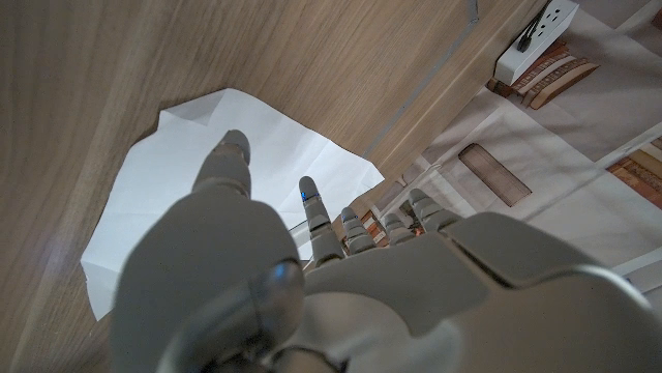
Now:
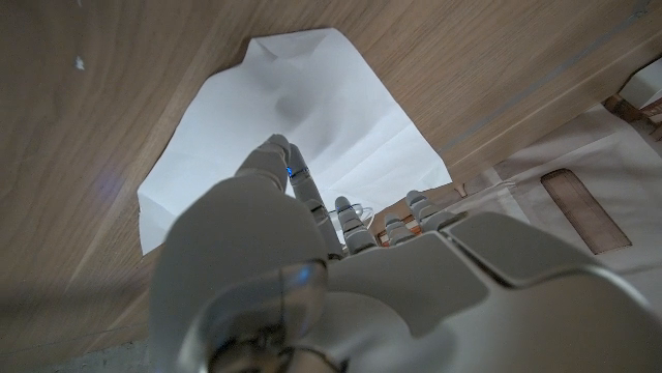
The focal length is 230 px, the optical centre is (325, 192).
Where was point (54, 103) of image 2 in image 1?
out of view
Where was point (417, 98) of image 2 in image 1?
[323, 116]
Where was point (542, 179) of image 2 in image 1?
[459, 156]
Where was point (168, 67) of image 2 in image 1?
[72, 141]
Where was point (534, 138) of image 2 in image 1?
[445, 123]
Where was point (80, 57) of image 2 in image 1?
out of view
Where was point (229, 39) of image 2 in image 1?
[127, 106]
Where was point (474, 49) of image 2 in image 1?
[354, 69]
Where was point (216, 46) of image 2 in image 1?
[116, 114]
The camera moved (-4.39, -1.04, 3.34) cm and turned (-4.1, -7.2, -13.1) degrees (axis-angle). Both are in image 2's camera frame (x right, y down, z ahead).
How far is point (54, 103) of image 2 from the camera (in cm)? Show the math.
In image 1: out of view, so can't triangulate
Estimated depth ~ 13.8 cm
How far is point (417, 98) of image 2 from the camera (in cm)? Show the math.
In image 1: (323, 116)
Lens distortion: small, but non-square pixels can throw off triangulation
Estimated depth ~ 25.4 cm
